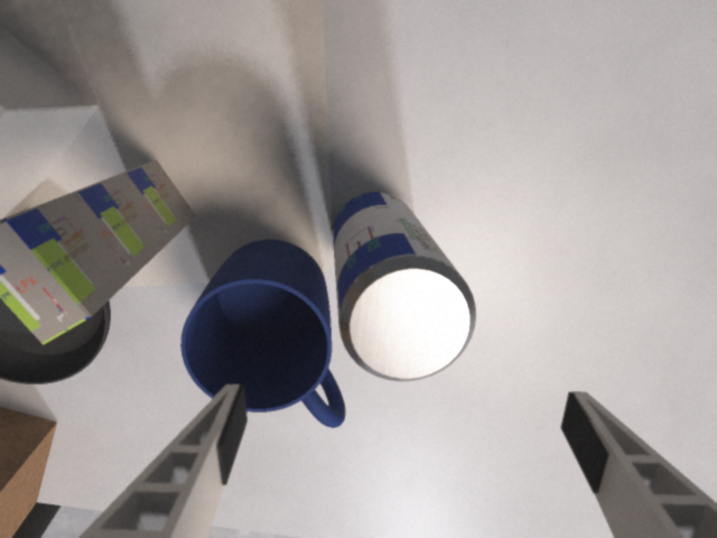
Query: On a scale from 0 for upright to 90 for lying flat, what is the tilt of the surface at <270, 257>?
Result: 1°
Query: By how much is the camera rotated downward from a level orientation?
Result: 70°
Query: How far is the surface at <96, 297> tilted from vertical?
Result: 0°
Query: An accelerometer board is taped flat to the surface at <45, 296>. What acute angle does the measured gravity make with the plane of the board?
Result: 90°
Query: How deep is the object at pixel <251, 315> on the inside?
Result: 7.2 cm
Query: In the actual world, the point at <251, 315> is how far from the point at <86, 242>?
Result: 14.6 cm
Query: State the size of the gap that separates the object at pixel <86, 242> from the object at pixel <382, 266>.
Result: 8.3 cm
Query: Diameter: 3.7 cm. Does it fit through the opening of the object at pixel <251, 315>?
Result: Yes
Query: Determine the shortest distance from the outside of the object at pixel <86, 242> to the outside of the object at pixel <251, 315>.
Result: 2.9 cm
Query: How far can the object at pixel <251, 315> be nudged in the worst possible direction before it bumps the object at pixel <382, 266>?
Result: 1.3 cm
